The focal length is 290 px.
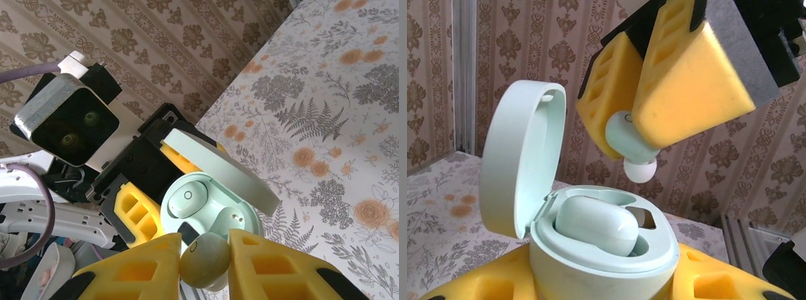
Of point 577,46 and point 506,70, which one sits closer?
point 577,46

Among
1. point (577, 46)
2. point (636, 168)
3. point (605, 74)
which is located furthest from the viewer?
point (577, 46)

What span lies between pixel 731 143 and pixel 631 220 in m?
0.662

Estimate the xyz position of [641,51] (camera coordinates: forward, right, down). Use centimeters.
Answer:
(14.4, 1.7, -4.8)

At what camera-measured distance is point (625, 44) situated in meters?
0.137

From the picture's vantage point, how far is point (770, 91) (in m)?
0.110

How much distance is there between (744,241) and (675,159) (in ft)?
0.779

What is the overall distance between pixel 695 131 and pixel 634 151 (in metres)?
0.021

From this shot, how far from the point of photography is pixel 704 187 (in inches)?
28.45

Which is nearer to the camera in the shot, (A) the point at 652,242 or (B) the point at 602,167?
(A) the point at 652,242

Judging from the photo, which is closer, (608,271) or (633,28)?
(608,271)

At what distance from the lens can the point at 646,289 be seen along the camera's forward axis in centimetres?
6.2

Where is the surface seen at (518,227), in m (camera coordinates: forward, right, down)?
(0.067, -0.021, 0.018)

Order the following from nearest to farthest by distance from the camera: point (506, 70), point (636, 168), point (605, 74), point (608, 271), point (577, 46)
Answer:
point (608, 271) < point (636, 168) < point (605, 74) < point (577, 46) < point (506, 70)

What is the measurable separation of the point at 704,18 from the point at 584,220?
2.80 inches

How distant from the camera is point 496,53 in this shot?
731 millimetres

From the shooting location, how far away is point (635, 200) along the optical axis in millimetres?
100

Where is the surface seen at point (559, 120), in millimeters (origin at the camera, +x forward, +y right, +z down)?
(103, -17, -10)

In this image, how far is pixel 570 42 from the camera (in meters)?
0.679

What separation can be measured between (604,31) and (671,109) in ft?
2.017

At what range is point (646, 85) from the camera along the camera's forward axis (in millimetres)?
98

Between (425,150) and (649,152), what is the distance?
2.532 ft

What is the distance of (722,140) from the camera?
2.209 feet
